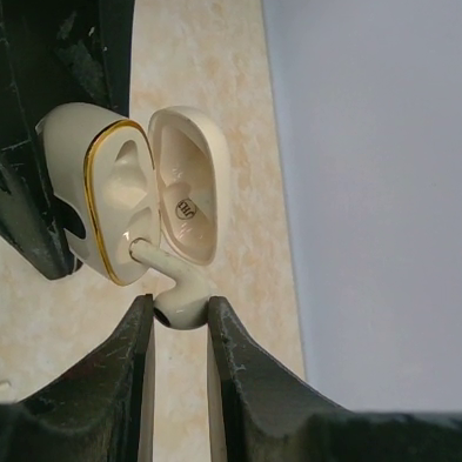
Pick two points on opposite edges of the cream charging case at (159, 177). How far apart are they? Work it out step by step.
Actual size ≈ 4.5 cm
Edges: (63, 202), (228, 161)
Apparent size = √((228 - 63)² + (202 - 161)²) = 170 px
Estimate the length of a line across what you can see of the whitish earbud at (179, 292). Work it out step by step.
Actual size ≈ 2.5 cm
Edges: (160, 248), (195, 327)
Apparent size = √((195 - 160)² + (327 - 248)²) = 86 px
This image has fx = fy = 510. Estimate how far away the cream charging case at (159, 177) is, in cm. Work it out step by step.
Distance = focal length · actual size / apparent size = 510 · 4.5 / 170 = 13.5 cm
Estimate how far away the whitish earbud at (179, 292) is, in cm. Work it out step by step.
Distance = focal length · actual size / apparent size = 510 · 2.5 / 86 = 14.8 cm
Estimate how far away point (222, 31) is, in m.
0.604
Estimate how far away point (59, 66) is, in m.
0.143
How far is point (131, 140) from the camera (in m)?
0.127
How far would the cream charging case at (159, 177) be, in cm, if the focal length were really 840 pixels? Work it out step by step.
Distance = focal length · actual size / apparent size = 840 · 4.5 / 170 = 22.2 cm
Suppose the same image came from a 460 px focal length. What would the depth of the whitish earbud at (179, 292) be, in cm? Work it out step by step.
Distance = focal length · actual size / apparent size = 460 · 2.5 / 86 = 13.4 cm
